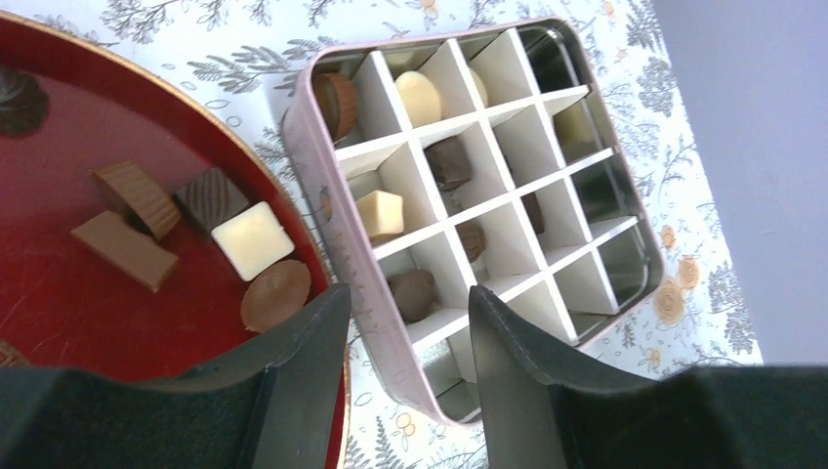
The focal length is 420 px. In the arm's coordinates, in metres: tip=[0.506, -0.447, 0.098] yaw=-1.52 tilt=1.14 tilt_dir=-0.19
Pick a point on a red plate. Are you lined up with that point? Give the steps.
Red plate: at (84, 319)
Spot straight below the gripper: (380, 296)
Gap right in the picture ~ -0.108 m
Gap up in the picture ~ -0.011 m
Picture right, in the arm's axes = (cos(yaw), sin(yaw)) = (cos(-1.52), sin(-1.52)) = (0.051, -0.999)
Picture up, in the arm's axes = (-sin(yaw), cos(yaw)) = (0.999, 0.051)
Move = gap right * picture right + gap up * picture up = -0.108 * (0.051, -0.999) + (-0.011) * (0.999, 0.051) = (-0.016, 0.107) m
Goal = tip + move = (0.506, -0.447) + (-0.016, 0.107) = (0.490, -0.340) m
Length of the move = sqrt((-0.016)**2 + 0.107**2) = 0.108 m
Lined up (within 0.02 m)? 0.108 >= 0.02, so no
